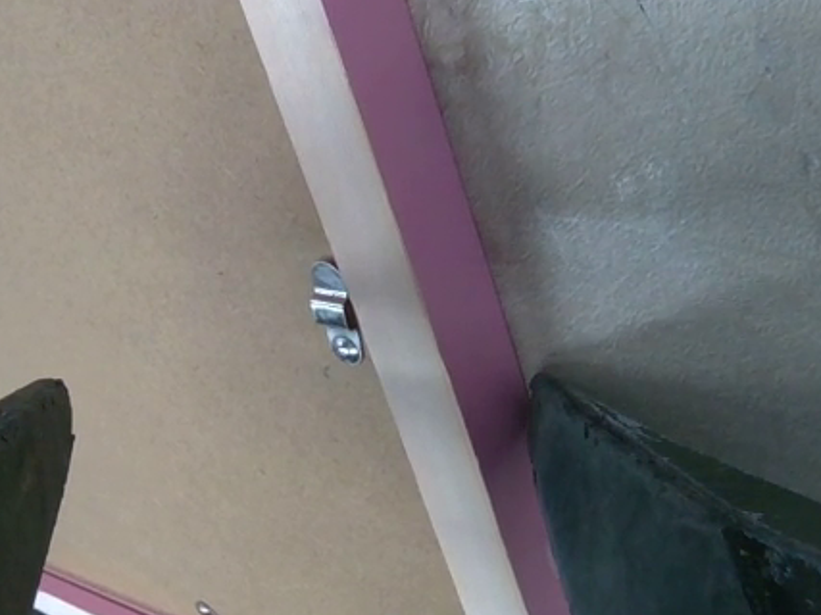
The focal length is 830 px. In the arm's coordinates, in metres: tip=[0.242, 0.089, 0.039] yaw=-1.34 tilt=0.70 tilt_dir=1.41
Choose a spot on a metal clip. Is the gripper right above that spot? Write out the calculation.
Metal clip: at (329, 308)
Going straight down, the gripper lands at: (358, 332)
Gap right in the image ≈ -0.007 m
Gap up in the image ≈ 0.003 m
Image right, in the arm's axes = (cos(yaw), sin(yaw)) = (cos(-1.34), sin(-1.34)) = (0.229, -0.973)
Image up, in the arm's axes = (-sin(yaw), cos(yaw)) = (0.973, 0.229)
Move = gap right × image right + gap up × image up = -0.007 × (0.229, -0.973) + 0.003 × (0.973, 0.229) = (0.001, 0.007) m
Target = tip + move = (0.242, 0.089) + (0.001, 0.007) = (0.243, 0.096) m
Distance to move = √(0.001² + 0.007²) = 0.007 m
Lined up (within 0.02 m)? 0.007 < 0.02, so yes
